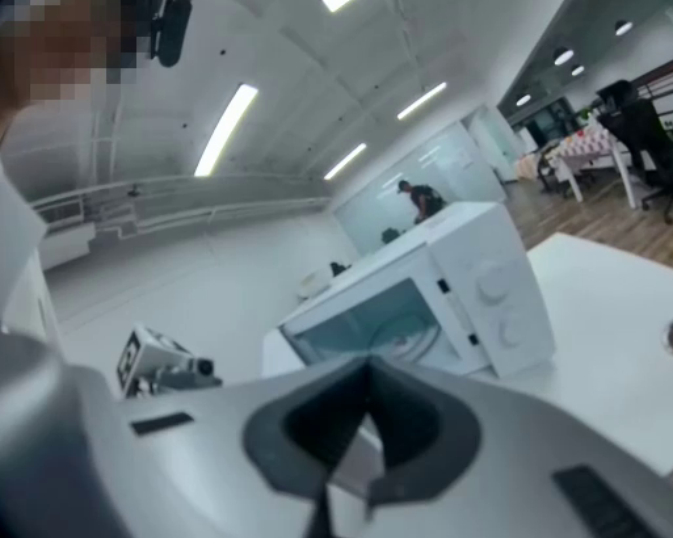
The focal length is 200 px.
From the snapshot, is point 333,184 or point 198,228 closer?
point 198,228

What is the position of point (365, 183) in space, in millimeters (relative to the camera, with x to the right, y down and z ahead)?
(754, -2371, 5105)

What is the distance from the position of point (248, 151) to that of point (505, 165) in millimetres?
5656

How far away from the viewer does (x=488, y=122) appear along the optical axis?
10.138ft

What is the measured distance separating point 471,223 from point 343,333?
0.471 m

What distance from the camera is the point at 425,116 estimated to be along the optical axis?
3769mm

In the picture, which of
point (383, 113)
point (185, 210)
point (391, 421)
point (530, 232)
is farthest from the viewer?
point (383, 113)

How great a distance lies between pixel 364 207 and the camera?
5359 millimetres

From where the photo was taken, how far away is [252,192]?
3.876 m

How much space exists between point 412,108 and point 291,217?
12.151 ft

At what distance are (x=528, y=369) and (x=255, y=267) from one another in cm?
376.6

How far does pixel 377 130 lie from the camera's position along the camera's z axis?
4478mm

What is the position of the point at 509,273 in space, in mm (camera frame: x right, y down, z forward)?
(190, 7, 169)

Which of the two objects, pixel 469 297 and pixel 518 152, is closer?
pixel 469 297

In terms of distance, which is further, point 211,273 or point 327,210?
point 327,210

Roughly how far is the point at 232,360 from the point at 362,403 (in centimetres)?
311.4

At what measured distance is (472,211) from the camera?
205 millimetres

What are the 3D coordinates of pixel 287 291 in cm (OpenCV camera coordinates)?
(-92.1, 43.3, 374.0)

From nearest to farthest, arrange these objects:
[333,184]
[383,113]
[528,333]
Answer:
[528,333]
[383,113]
[333,184]

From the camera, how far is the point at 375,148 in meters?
4.668

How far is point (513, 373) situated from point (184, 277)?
3481 millimetres

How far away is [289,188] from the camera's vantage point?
15.672 ft

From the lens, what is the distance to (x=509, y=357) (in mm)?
195
